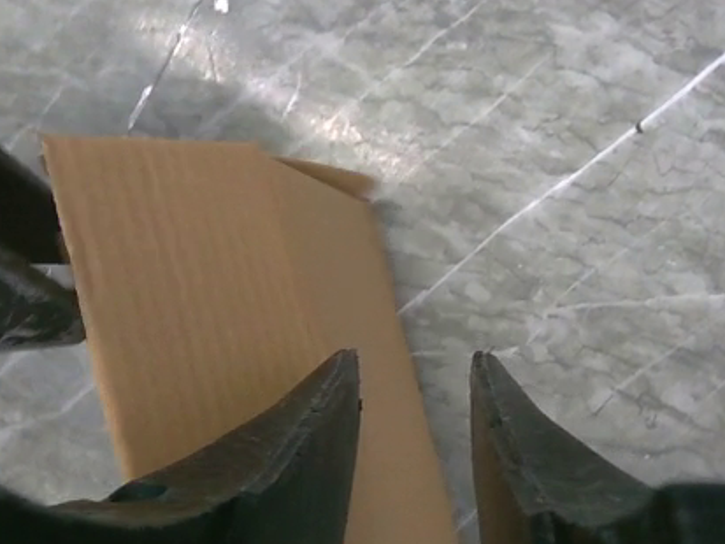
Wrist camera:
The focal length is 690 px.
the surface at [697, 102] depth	25.0 centimeters
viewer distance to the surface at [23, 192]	20.2 centimeters
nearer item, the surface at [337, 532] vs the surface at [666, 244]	the surface at [337, 532]
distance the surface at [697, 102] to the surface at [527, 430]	20.4 centimeters
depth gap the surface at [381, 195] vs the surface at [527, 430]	17.2 centimeters
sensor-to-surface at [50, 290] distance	17.8 centimeters
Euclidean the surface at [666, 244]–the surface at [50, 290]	20.4 centimeters
